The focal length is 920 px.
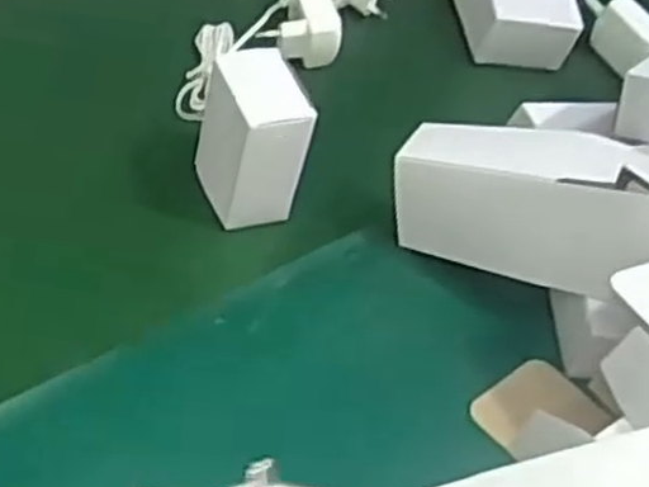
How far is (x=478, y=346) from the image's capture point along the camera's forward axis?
0.56 metres

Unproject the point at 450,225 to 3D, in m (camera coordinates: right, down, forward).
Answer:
(0.067, -0.011, 0.573)

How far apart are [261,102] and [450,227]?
0.13 metres

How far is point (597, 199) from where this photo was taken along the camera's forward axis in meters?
0.53

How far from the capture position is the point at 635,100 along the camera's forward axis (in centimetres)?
60.6

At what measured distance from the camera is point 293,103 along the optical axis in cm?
54.4

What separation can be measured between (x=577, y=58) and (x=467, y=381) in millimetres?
353

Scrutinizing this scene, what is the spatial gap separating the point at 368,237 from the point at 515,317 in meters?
0.10

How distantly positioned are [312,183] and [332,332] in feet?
0.41

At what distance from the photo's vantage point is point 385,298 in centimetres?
57.8

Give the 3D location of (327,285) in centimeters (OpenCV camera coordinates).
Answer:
(-0.3, 2.5, 57.0)

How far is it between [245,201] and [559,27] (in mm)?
307

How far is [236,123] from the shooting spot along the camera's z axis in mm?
535

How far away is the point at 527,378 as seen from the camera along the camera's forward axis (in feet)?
1.80

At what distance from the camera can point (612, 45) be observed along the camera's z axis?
2.529 ft

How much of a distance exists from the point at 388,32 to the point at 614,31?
0.16m

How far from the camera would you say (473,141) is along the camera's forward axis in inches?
23.10

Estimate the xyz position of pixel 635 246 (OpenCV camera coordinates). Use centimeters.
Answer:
(15.1, 0.2, 52.7)
